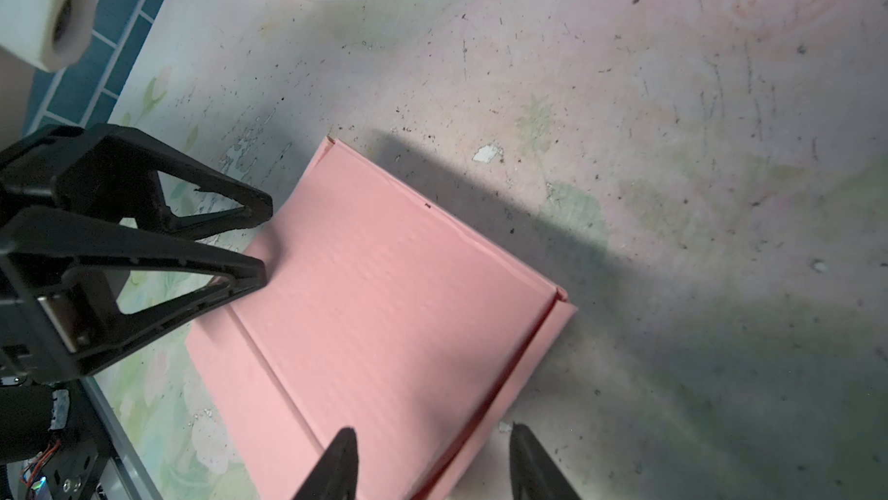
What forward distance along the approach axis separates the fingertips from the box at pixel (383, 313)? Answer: About 5.4 cm, forward only.
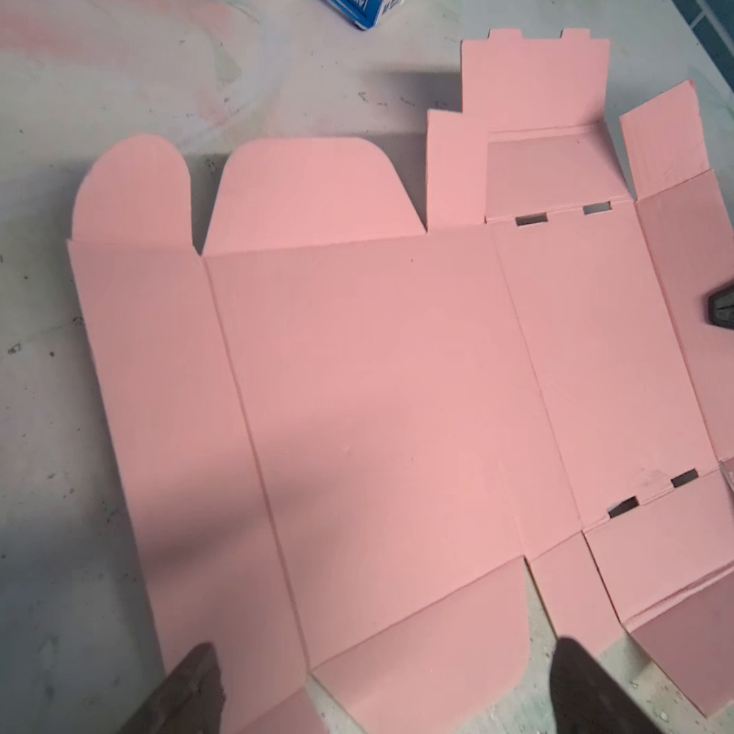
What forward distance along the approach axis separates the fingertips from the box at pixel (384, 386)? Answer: About 11.3 cm, forward only.
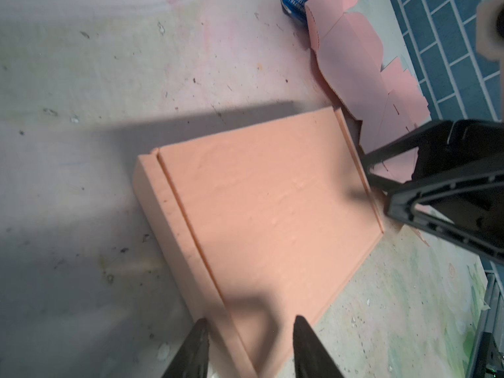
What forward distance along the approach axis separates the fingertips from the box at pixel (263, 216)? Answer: About 3.5 cm, forward only.
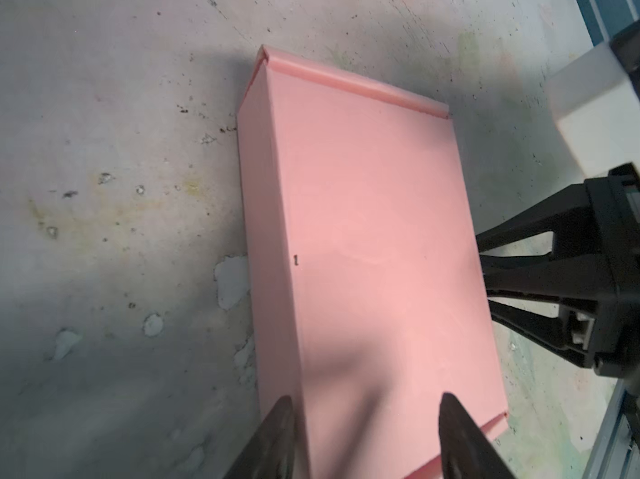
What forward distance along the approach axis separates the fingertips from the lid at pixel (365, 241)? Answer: About 4.3 cm, forward only.
